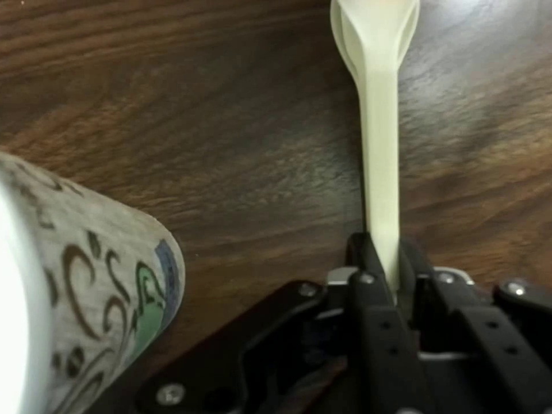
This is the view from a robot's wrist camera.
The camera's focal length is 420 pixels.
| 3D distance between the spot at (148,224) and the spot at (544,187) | 0.16 metres. |
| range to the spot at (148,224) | 0.16 metres. |
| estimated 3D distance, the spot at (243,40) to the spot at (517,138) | 0.12 metres. |
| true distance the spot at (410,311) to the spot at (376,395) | 0.07 metres. |
